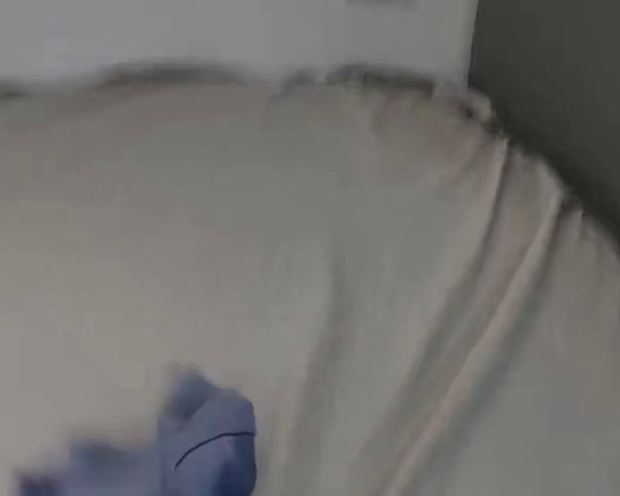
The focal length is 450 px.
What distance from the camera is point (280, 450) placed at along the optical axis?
11.24 inches

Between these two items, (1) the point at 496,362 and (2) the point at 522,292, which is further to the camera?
(2) the point at 522,292

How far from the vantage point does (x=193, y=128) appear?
0.75 m

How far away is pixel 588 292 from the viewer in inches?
19.87

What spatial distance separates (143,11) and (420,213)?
813mm

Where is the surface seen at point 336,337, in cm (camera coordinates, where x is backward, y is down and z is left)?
(-38.1, 7.6, -2.4)

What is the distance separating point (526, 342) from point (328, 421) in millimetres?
231

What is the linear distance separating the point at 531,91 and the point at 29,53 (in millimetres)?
1142

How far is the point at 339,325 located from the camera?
39.4 cm

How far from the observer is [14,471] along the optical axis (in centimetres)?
23.0

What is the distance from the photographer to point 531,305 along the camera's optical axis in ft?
1.51

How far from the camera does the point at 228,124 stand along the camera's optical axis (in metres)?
0.77

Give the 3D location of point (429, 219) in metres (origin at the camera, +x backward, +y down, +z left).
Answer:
(-0.572, -0.040, -0.155)

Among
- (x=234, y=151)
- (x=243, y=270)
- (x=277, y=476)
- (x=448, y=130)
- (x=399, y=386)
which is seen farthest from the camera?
(x=448, y=130)

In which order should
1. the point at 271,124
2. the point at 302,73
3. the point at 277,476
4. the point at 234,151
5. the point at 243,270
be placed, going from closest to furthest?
1. the point at 277,476
2. the point at 243,270
3. the point at 234,151
4. the point at 271,124
5. the point at 302,73

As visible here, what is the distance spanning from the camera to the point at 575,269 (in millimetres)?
541

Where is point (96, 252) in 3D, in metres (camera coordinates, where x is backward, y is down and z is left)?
(-0.438, -0.001, 0.226)

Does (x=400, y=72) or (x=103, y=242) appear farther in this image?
(x=400, y=72)

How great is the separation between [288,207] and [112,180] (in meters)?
0.24

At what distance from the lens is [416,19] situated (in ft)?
3.44

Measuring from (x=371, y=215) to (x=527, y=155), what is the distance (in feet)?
1.65

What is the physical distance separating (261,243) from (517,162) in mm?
588

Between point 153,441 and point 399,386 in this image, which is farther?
point 399,386
